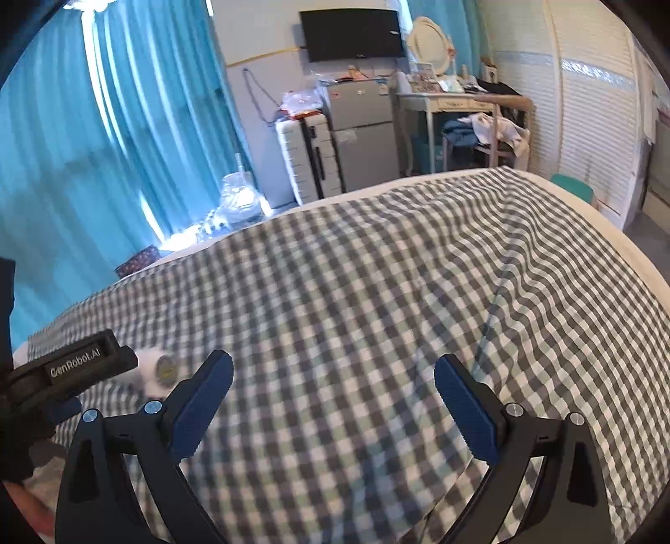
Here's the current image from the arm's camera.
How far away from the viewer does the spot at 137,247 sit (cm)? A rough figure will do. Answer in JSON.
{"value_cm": 148}
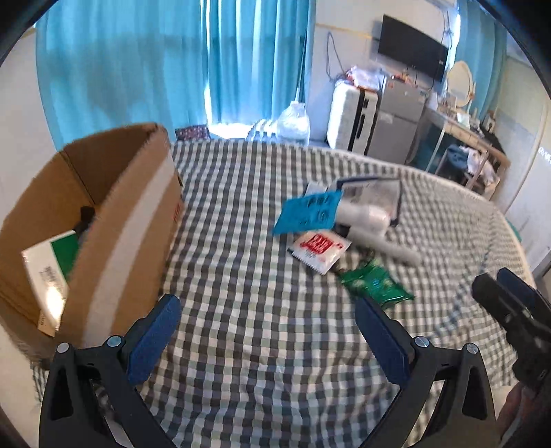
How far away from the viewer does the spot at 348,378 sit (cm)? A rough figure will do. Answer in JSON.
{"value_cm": 18}
